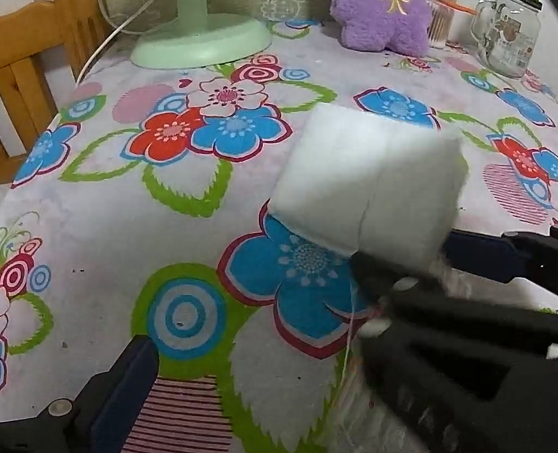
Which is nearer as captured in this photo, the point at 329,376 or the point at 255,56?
the point at 329,376

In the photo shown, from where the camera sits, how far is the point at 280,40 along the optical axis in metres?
0.377

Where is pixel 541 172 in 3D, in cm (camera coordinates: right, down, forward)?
(23.2, -5.2, 22.9)

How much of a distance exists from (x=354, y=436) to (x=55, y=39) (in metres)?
0.570

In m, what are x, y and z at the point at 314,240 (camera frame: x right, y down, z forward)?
(0.017, 0.007, 0.163)

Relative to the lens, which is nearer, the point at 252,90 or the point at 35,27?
the point at 252,90

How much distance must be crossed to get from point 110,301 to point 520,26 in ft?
1.848

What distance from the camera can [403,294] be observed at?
0.093 metres

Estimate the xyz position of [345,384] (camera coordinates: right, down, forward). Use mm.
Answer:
(27, 64, 125)

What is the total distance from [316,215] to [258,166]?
2.79 inches

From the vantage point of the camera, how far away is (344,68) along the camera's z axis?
0.321 m

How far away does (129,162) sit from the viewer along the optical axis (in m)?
0.212

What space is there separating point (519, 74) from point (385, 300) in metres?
0.506

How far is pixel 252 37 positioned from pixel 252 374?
0.349 metres

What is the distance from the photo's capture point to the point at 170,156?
216 millimetres

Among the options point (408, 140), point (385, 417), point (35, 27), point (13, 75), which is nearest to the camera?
point (385, 417)

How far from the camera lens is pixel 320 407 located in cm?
11.8

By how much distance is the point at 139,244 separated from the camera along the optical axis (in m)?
0.167

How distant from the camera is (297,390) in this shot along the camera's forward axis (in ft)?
0.403

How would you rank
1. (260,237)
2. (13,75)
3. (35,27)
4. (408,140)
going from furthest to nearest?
(13,75), (35,27), (260,237), (408,140)

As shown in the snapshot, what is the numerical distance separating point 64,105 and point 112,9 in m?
0.238

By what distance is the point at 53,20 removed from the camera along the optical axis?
33.6 centimetres

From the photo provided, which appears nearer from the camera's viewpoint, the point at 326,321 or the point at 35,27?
the point at 326,321
